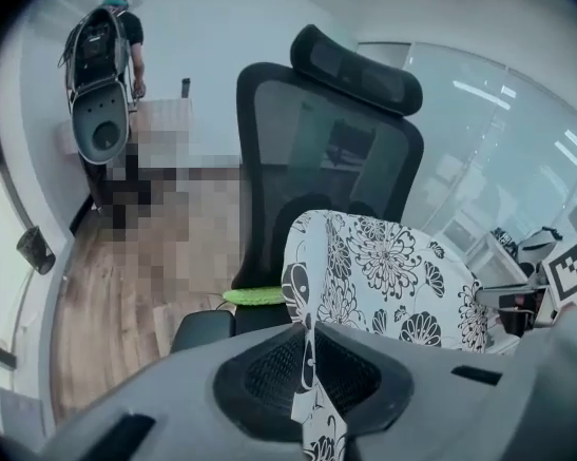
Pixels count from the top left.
Input: what depth is the surface at [245, 112] at
Measure in meters.
Output: 0.259 metres
Input: camera distance: the surface at [248, 104] less than the surface at [334, 140]? Reply YES or NO.
Output: YES
Input: What's the depth to the surface at [352, 193] in meters?
Output: 0.361 metres
Input: Depth of the surface at [189, 139] from the viewer in meters?
Output: 1.571 metres
Input: What is the distance between the camera and the surface at [338, 210] in meters?
Output: 0.367 metres
Input: Depth estimate for the surface at [260, 264], please. Measure in meters.
Output: 0.361 metres
